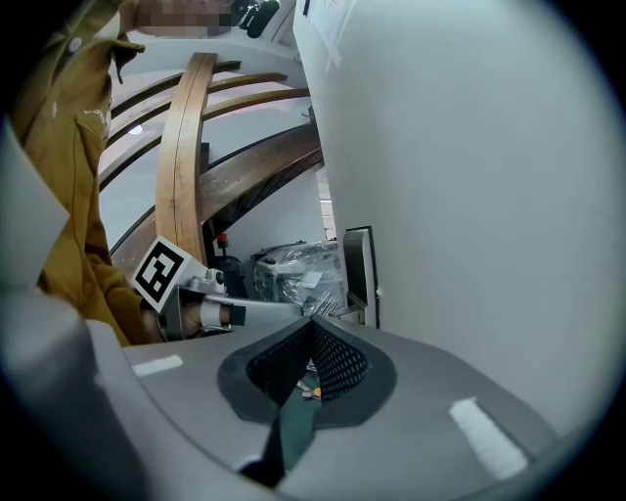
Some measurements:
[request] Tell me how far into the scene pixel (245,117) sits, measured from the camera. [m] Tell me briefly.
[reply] Depth: 1.76 m.
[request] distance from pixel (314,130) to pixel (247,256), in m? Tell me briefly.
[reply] About 1.63 m.
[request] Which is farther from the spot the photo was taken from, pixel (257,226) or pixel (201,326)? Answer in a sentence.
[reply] That's pixel (257,226).
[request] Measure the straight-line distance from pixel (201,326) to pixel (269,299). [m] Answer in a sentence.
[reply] The distance is about 0.95 m.
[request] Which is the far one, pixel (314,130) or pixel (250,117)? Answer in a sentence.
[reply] I think pixel (250,117).
